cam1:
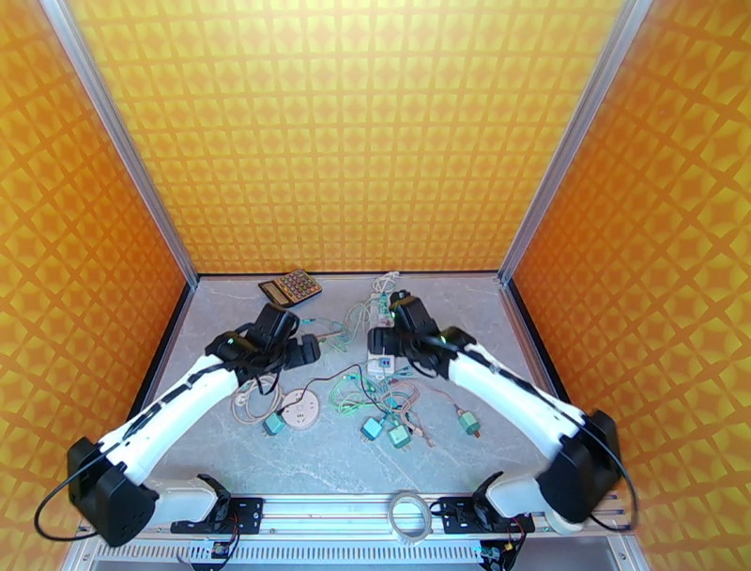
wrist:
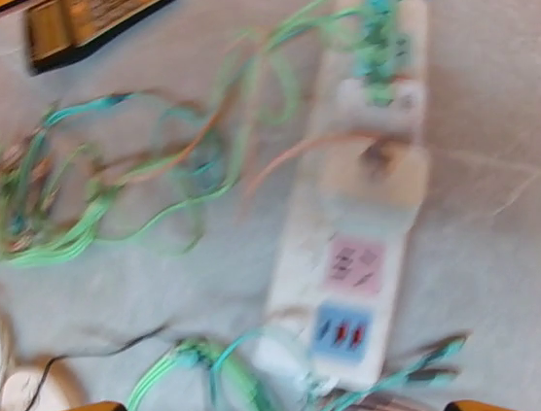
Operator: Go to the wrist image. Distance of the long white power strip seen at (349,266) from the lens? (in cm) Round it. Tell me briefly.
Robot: About 25 cm from the camera.
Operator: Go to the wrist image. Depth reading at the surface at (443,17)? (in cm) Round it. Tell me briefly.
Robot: Maybe 32 cm.
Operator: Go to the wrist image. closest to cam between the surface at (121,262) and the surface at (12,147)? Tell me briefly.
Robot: The surface at (121,262), it seems.
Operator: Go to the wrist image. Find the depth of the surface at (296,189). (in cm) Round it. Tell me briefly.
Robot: Close to 27 cm.
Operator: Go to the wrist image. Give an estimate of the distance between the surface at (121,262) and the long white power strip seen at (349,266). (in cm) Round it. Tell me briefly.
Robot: I'd say 19 cm.
